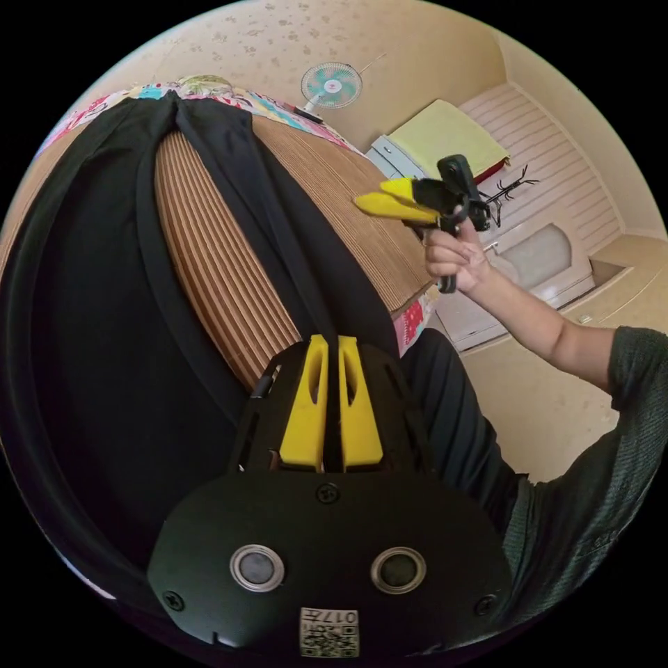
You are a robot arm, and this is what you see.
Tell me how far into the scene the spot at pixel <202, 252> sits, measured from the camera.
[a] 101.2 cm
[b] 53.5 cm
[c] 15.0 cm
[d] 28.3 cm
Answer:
c
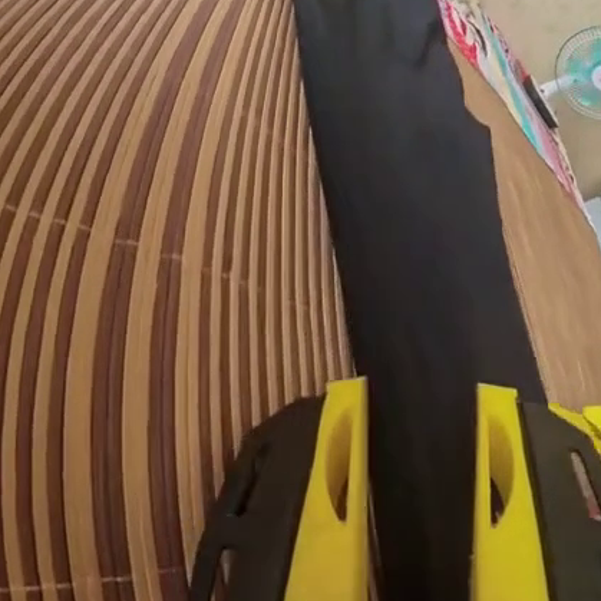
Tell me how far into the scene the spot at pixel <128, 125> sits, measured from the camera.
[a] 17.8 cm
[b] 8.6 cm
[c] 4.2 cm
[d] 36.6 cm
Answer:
a
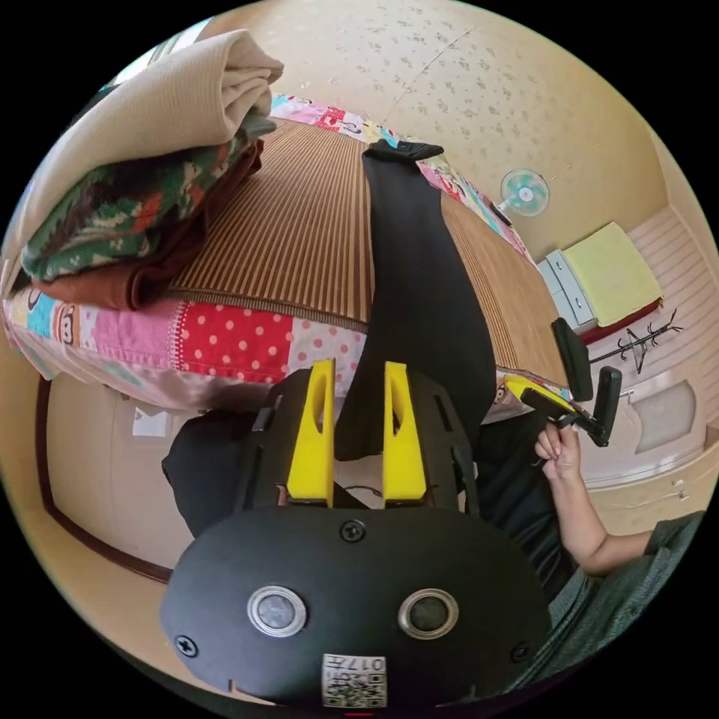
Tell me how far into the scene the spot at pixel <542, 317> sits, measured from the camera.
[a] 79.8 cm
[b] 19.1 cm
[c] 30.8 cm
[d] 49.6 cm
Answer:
a
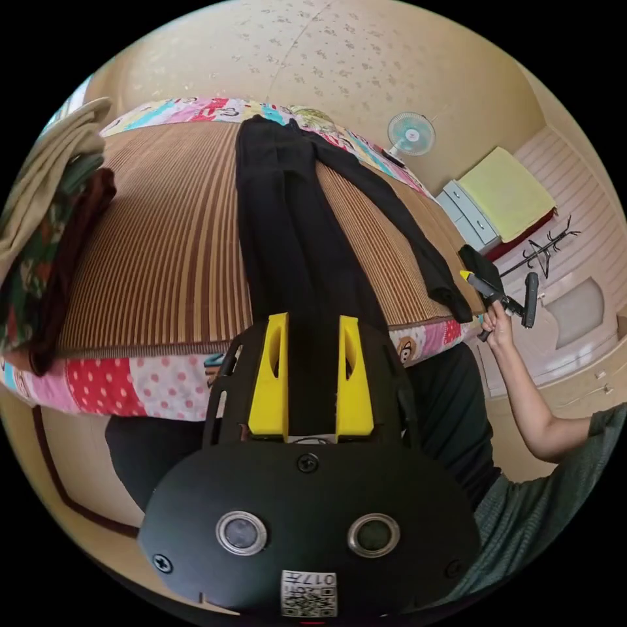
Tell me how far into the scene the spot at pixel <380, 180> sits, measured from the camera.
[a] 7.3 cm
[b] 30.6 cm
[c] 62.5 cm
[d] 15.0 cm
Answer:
c
